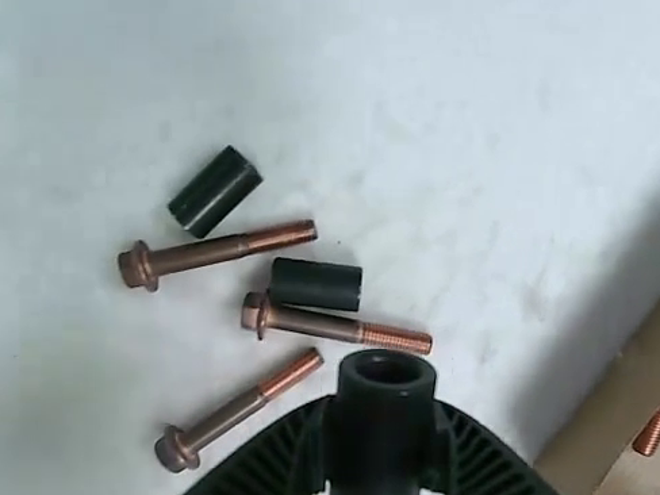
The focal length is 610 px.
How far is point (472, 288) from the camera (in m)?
0.242
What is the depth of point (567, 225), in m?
0.239
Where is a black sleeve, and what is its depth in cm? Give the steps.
Pixel: (384, 459)
Opposite edges: (323, 449), (449, 449)
Size in pixels = 449 - 323 = 126 px
Physical size ≈ 2.6 cm
Distance from the camera = focal length × physical size / size in pixels = 610 × 2.6 / 126 = 12.6 cm
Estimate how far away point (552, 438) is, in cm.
24.9
